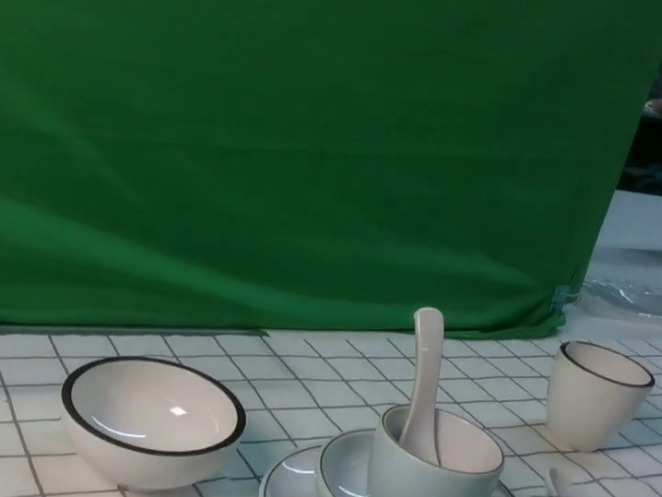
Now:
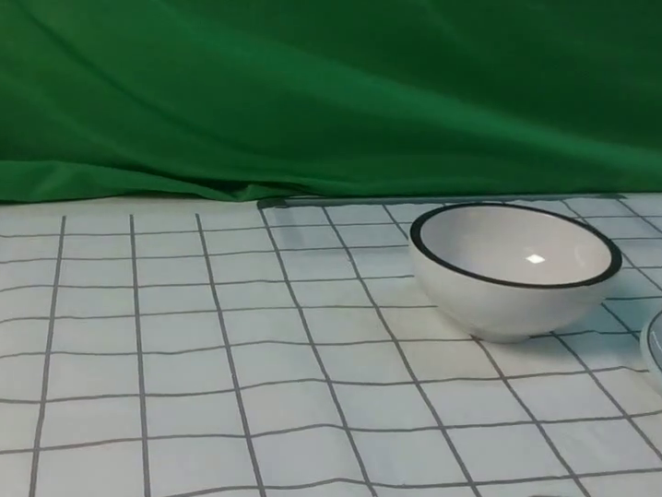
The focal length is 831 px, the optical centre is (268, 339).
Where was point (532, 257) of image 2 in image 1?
[175, 409]
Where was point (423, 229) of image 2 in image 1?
[74, 387]
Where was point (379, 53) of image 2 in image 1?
[47, 194]
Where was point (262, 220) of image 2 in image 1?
out of view
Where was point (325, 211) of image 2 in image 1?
out of view
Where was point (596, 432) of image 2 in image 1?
out of view
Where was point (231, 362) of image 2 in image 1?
out of view
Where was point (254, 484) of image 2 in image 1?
out of view
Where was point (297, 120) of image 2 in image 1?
out of view
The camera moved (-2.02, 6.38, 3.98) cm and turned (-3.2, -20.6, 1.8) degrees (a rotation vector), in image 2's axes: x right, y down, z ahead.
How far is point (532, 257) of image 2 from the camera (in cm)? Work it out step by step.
In image 1: (175, 409)
Lens distortion: small
Corrected for the turn = (175, 409) rotated by (3.2, 20.6, -1.8) degrees = (480, 361)
Shift in y = 361 − 257 = 104 px
Pixels from centre = 361 − 339 = 22 px
Depth = (focal length × move down − pixels from centre × move ahead) / shift = (831 × 6.38 − 22 × 3.98) / 104 = (5301.78 − 87.56) / 104 = 5214.22 / 104 = 50.1 cm
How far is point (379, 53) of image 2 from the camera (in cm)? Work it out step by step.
In image 1: (47, 194)
Lens distortion: small
Corrected for the turn = (47, 194) rotated by (3.2, 20.6, -1.8) degrees = (345, 153)
Shift in y = 153 − 53 = 100 px
Pixels from centre = 153 − 339 = -186 px
Depth = (focal length × move down − pixels from centre × move ahead) / shift = (831 × 6.38 − (-186) × 3.98) / 100 = (5301.78 − (-740.28)) / 100 = 6042.06 / 100 = 60.4 cm
